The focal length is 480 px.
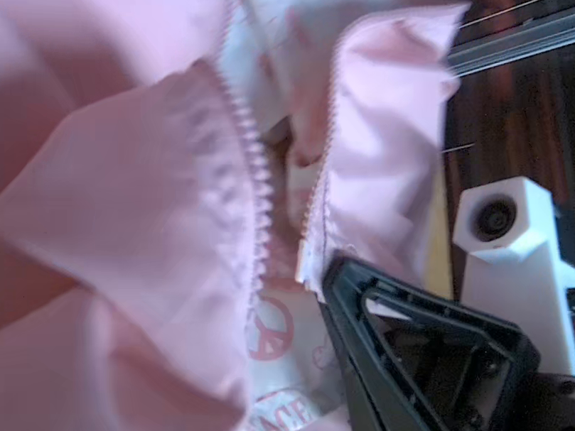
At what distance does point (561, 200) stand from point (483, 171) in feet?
0.341

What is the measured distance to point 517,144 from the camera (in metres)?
0.785

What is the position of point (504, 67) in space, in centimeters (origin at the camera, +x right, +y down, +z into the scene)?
(31.1, -20.8, 82.2)

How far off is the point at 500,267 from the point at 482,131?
0.617 metres

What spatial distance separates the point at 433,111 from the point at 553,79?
62.3cm

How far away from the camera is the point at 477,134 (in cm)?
81.7

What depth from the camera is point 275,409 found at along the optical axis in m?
0.223

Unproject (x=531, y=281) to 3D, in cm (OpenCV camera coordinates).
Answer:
(10.0, 2.7, 23.3)

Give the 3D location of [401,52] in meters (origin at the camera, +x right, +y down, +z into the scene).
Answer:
(0.047, -0.067, 0.231)

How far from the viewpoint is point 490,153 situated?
0.798 m

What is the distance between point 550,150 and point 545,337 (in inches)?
23.97

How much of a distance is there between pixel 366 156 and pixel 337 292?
8.2 centimetres

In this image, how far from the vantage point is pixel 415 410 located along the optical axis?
17.2cm

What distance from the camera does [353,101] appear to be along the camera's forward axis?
0.731 feet

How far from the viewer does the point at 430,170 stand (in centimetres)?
25.3

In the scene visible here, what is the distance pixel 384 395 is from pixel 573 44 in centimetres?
75.9

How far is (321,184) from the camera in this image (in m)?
0.181

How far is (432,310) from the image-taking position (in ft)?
0.632
